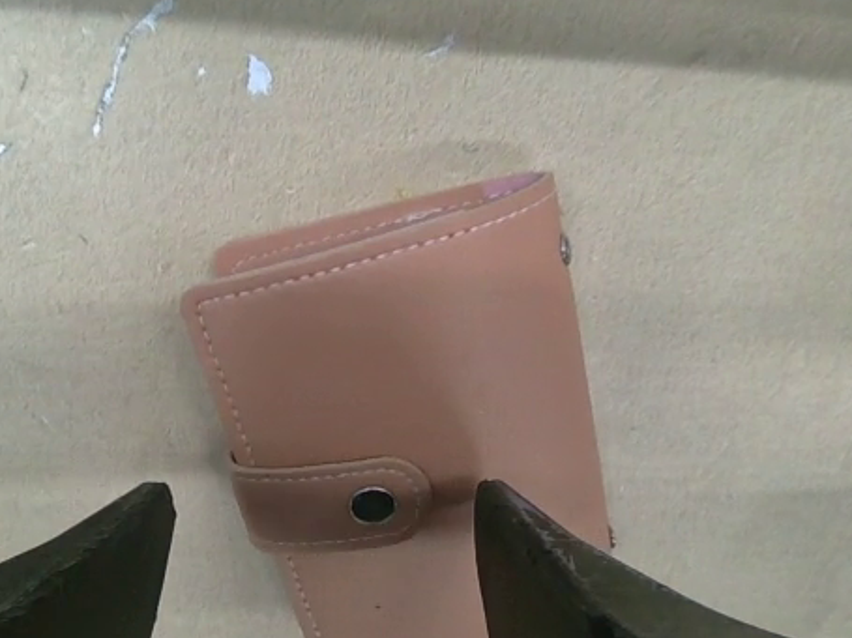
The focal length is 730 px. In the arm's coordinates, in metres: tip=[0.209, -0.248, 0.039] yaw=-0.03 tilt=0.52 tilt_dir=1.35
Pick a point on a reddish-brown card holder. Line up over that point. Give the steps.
Reddish-brown card holder: pixel (397, 388)
Spot straight below the gripper: (320, 490)
Error right in the picture ≈ 0.016 m
Error up in the picture ≈ 0.022 m
Picture right, in the arm's axes = (cos(yaw), sin(yaw)) = (cos(-0.03), sin(-0.03)) = (1.000, -0.030)
Picture up, in the arm's axes = (-sin(yaw), cos(yaw)) = (0.030, 1.000)
Move = error right × picture right + error up × picture up = 0.016 × (1.000, -0.030) + 0.022 × (0.030, 1.000) = (0.017, 0.022) m
New position = tip + move = (0.209, -0.248) + (0.017, 0.022) = (0.226, -0.226) m
Length of the move = √(0.017² + 0.022²) = 0.028 m
Lined up to begin with (within 0.02 m)? 0.028 ≥ 0.02, so no
